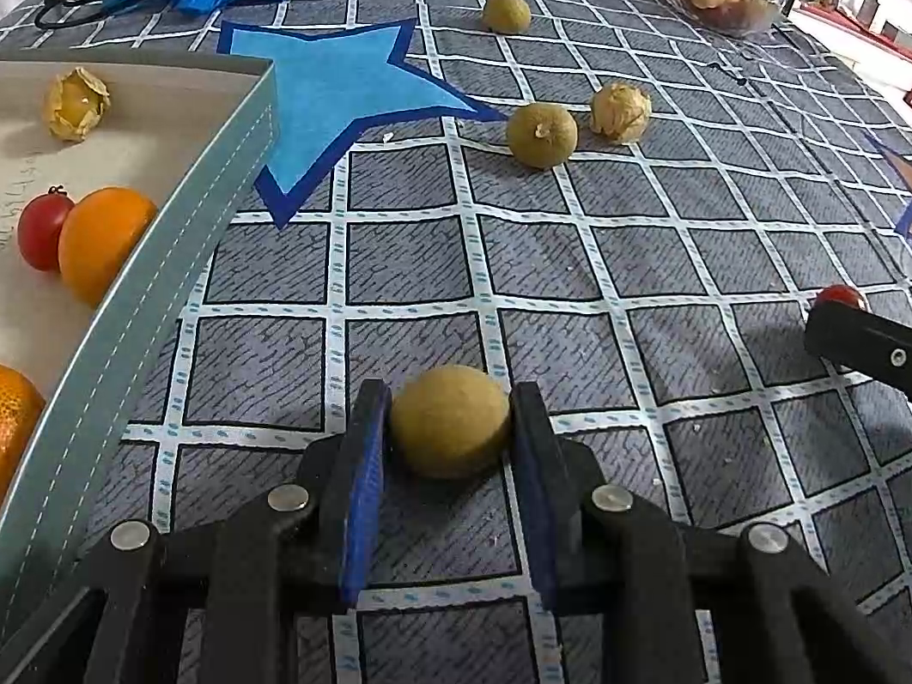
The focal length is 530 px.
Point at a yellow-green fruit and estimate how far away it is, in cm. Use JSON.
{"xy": [450, 422], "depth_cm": 10.5}
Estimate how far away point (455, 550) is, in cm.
10.7
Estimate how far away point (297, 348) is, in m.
0.137
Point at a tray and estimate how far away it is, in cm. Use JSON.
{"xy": [186, 232], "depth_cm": 13.4}
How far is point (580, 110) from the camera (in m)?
0.238
